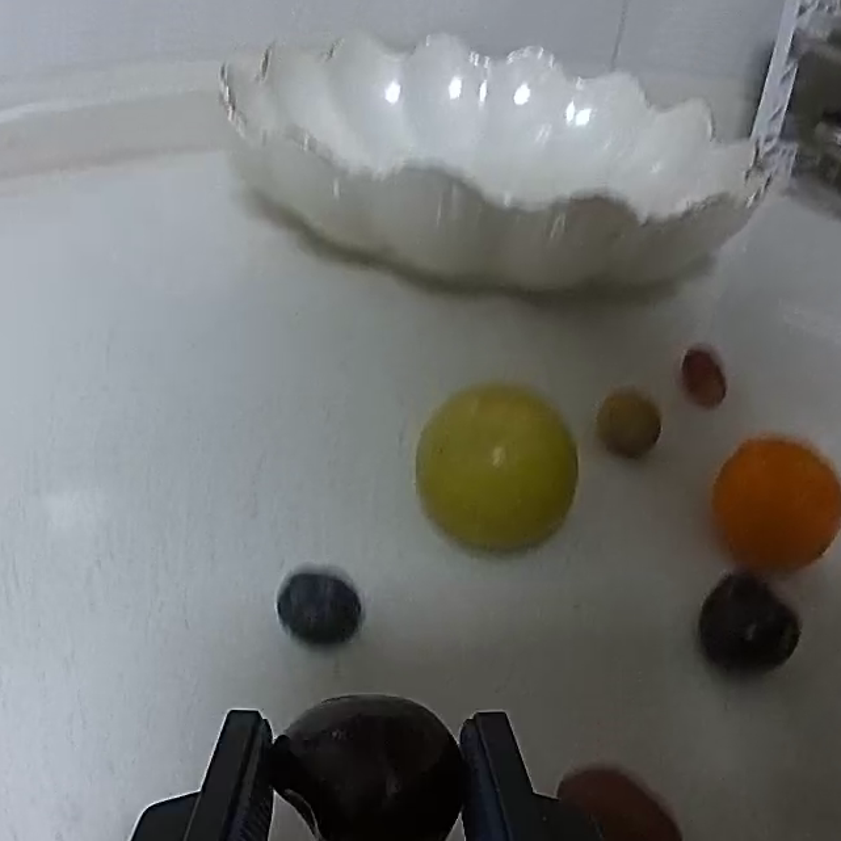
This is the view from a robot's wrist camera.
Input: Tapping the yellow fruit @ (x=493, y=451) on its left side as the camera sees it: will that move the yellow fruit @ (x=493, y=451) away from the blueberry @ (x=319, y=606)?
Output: Yes.
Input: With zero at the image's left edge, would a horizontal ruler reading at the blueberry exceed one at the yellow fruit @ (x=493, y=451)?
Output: No.
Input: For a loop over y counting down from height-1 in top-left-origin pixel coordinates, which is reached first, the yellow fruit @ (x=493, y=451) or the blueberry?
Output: The blueberry.
